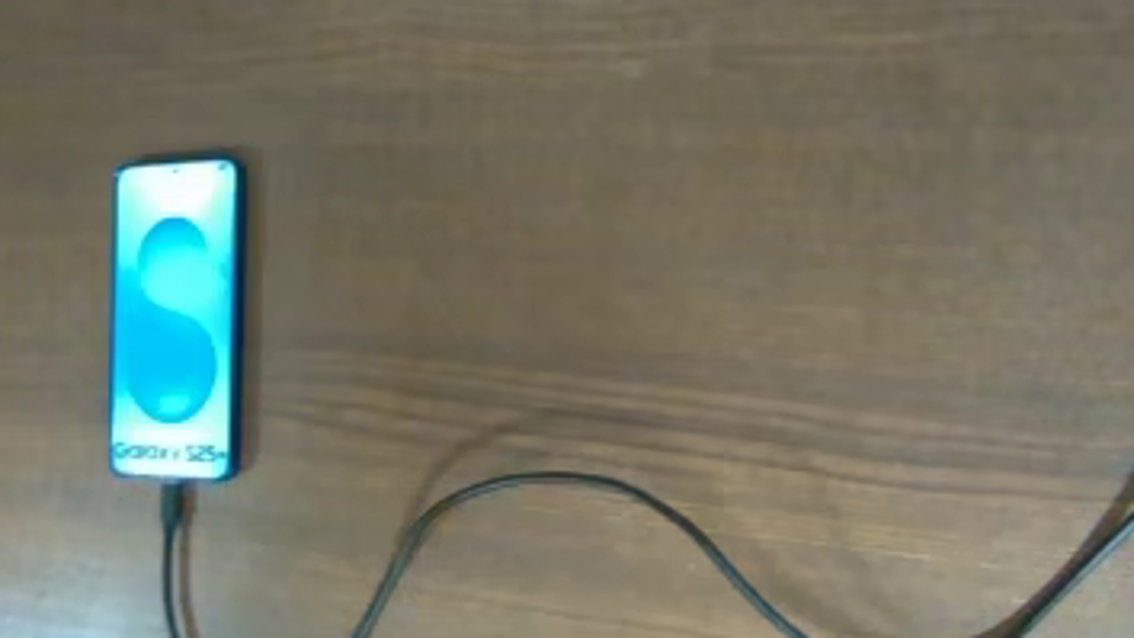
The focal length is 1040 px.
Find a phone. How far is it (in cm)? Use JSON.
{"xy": [180, 197], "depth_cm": 51.8}
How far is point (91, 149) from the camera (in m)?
0.55
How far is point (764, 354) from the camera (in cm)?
43.3
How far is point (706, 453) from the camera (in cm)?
44.0
